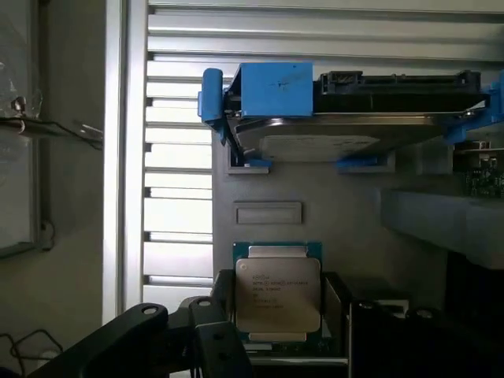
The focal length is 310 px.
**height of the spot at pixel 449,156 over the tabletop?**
0.036 meters

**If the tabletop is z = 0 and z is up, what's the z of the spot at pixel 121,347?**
0.190 meters

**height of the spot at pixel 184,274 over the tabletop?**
0.000 meters

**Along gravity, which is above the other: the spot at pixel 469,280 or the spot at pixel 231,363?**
the spot at pixel 231,363

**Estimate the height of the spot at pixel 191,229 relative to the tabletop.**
0.000 meters

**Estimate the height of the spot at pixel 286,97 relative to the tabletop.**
0.159 meters

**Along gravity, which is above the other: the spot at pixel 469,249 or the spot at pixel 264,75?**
the spot at pixel 264,75

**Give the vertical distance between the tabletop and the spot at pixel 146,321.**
0.180 meters

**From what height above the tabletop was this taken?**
0.271 meters

